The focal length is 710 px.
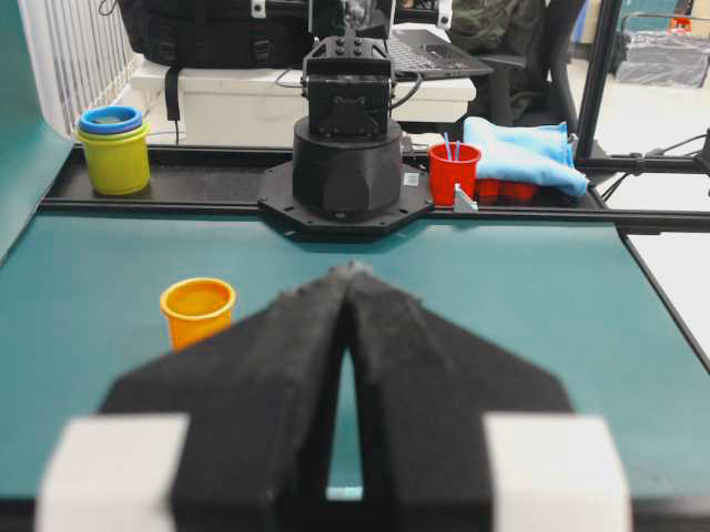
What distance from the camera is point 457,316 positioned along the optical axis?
0.124m

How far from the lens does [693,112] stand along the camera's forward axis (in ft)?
11.028

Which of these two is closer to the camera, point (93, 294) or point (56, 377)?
point (56, 377)

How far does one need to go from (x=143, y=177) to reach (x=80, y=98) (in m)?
0.643

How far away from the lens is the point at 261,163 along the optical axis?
37.04 inches

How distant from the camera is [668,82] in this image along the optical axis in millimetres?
4245

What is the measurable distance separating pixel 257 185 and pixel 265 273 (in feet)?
0.667

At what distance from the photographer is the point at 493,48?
77.24 inches

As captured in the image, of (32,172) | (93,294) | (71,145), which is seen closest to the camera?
(93,294)

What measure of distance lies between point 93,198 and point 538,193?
539 mm

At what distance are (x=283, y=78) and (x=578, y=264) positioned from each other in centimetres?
70.3

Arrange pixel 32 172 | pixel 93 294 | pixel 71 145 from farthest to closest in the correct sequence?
pixel 71 145
pixel 32 172
pixel 93 294

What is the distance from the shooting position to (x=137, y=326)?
63.0 cm

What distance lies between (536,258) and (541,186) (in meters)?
0.163

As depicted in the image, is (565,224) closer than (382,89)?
No

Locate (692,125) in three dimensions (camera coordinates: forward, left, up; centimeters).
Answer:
(318.7, -159.0, 61.7)

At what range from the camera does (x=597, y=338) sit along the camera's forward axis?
0.628 metres

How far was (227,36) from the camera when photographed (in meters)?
1.237

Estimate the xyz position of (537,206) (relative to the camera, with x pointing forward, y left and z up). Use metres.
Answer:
(0.845, -0.234, 0.066)

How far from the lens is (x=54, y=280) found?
0.693 m

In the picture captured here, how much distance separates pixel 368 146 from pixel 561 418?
657 millimetres

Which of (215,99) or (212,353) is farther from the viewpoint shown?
(215,99)

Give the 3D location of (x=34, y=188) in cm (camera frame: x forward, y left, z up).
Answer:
(81.3, 35.5, 8.4)
